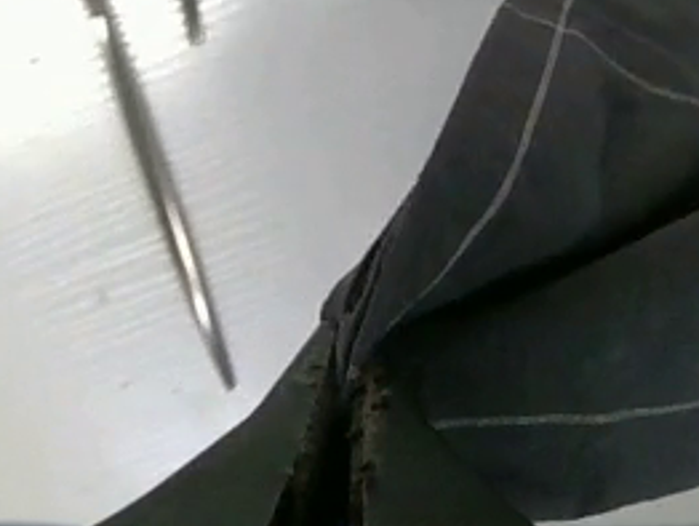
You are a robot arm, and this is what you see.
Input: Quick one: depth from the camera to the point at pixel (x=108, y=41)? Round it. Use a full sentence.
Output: The point at pixel (x=108, y=41) appears at a camera distance of 15 inches.
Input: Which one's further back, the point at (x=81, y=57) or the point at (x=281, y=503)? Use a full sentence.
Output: Checking the point at (x=81, y=57) against the point at (x=281, y=503), the farther from the camera turns out to be the point at (x=81, y=57).
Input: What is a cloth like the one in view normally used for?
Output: A cloth like this is normally used for wiping or drying things.
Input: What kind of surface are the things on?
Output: A pale, whitish flat surface
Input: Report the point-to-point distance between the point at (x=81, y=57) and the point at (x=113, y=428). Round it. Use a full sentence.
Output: The vector from the point at (x=81, y=57) to the point at (x=113, y=428) has a length of 6 inches.
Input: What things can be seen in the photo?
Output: A dark cloth with thin pale lines, a thin shiny metal object, the tip of another object at the top edge, and dark gripper fingers.
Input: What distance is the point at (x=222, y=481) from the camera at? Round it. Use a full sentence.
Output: From the viewpoint of this photo, the point at (x=222, y=481) is 4 inches away.
